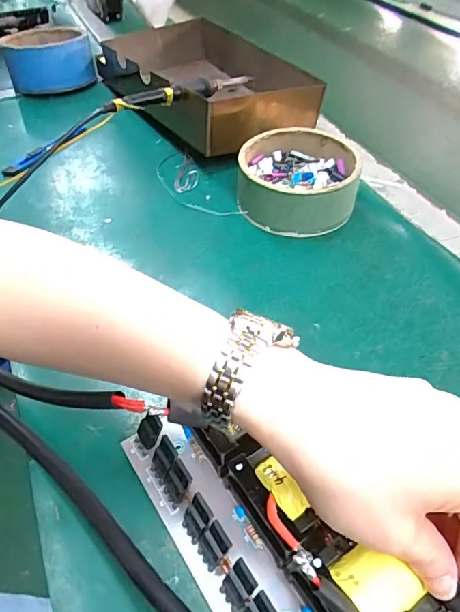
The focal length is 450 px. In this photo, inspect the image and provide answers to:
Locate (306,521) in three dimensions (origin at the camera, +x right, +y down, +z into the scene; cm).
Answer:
(4.0, 11.2, 23.5)

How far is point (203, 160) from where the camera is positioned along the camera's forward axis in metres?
0.529

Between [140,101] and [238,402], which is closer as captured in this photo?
[238,402]

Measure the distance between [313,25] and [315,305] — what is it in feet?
2.264

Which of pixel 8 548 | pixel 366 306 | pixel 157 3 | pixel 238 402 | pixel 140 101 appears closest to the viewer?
pixel 238 402

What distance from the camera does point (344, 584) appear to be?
0.684 feet

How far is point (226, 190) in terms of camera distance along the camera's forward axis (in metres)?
0.484

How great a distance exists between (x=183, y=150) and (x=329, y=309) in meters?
0.290

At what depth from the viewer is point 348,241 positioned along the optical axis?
1.435 feet

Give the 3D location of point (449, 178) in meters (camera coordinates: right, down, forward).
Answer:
(0.359, -0.208, 0.741)

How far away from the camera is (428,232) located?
0.444 metres

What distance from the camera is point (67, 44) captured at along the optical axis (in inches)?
24.58

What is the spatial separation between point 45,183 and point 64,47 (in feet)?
0.806

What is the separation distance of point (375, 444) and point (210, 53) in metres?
0.686

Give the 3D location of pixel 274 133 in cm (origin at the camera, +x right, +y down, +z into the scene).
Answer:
(4.7, -18.4, 48.2)

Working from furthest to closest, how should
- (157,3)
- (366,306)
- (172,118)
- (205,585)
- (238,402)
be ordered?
1. (157,3)
2. (172,118)
3. (366,306)
4. (205,585)
5. (238,402)

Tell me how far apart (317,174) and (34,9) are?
0.751 m

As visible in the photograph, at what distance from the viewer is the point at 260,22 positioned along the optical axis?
88.3 centimetres

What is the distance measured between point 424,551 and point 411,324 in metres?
0.212

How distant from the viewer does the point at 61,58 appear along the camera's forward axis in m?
0.644

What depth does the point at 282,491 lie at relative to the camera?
0.233 meters

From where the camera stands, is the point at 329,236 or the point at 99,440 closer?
the point at 99,440
